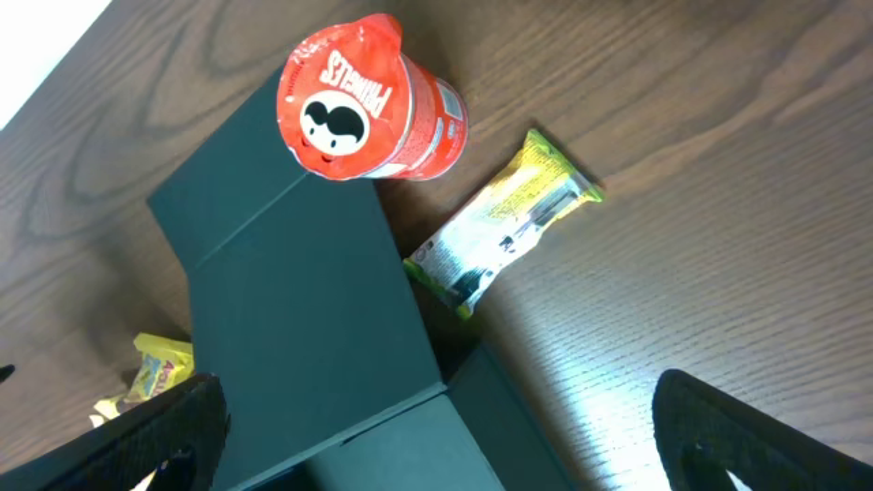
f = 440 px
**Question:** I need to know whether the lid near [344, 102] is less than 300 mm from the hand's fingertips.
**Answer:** yep

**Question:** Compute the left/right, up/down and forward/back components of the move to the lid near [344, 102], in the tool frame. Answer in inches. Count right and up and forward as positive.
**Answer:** -1.6, 1.8, 5.6

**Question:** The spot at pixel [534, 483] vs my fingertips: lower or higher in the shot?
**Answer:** lower

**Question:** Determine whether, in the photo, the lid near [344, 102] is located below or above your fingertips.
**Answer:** above

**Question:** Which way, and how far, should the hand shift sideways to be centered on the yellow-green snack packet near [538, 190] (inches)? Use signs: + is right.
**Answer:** 2.3

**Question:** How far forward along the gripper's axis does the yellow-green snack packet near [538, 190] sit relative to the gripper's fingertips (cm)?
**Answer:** 17.0

